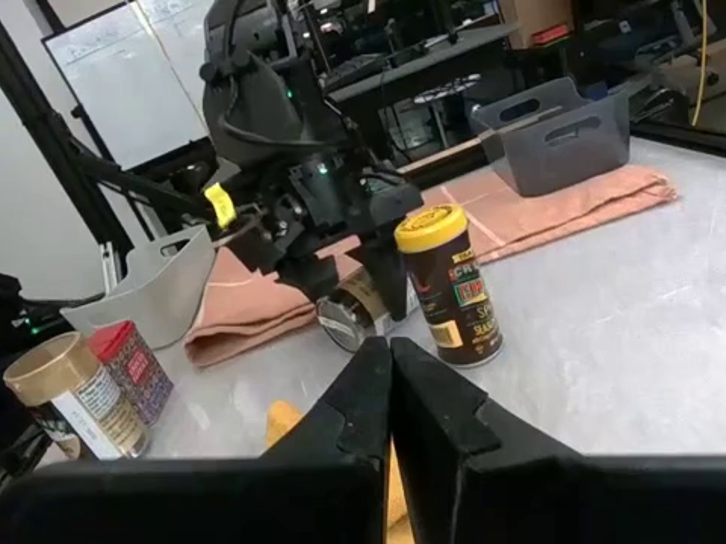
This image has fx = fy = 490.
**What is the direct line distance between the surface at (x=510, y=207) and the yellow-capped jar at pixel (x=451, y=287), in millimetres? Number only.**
272

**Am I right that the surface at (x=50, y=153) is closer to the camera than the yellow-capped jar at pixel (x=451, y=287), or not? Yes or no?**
no

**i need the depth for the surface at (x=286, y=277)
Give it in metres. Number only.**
0.420

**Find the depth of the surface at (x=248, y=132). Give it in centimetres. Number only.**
32.7

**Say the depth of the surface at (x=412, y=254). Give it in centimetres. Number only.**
32.9

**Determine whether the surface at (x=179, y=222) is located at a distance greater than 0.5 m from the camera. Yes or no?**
yes

